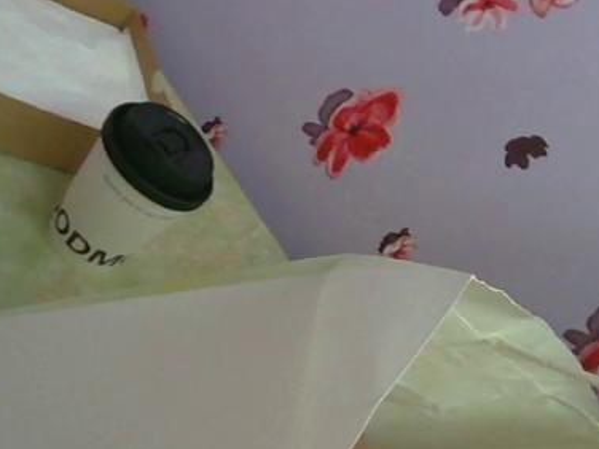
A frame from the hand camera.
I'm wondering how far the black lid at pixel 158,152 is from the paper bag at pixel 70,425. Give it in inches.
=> ~11.0 inches
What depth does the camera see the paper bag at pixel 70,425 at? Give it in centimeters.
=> ~15.3 centimeters
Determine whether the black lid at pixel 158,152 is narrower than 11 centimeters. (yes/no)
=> yes
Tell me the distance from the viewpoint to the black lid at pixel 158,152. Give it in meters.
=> ~0.405 meters
